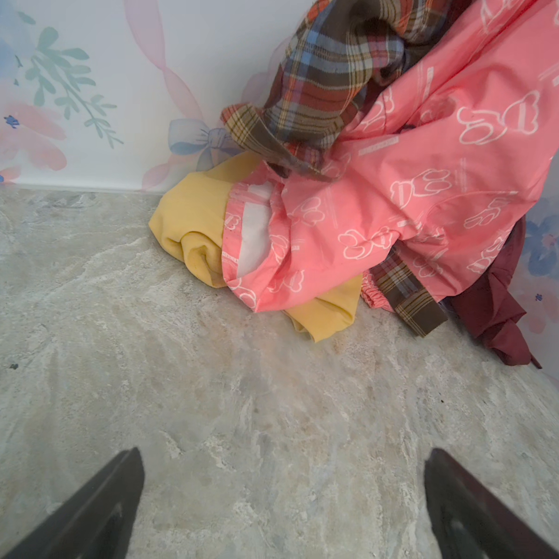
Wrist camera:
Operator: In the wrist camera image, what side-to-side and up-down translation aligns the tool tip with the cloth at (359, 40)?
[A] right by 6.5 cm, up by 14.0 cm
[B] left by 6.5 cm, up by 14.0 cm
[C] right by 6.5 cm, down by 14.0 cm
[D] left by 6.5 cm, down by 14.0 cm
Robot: A
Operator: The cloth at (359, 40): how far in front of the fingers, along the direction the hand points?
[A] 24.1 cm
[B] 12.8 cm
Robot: A
